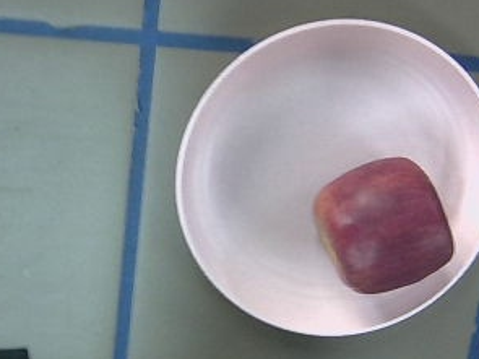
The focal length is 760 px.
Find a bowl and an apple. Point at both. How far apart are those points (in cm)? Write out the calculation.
Bowl: at (332, 96), depth ≈ 41.2 cm
Apple: at (382, 226), depth ≈ 39.5 cm
Offset in the image plane ≈ 7.3 cm
Depth offset = 41.2 − 39.5 = 1.7 cm
Straight-line distance = √(offset in the image plane² + depth offset²) = √(7.3² + 1.7²) = 7.5 cm
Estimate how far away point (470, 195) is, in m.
0.42
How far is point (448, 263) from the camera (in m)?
0.43
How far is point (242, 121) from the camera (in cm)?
41.0
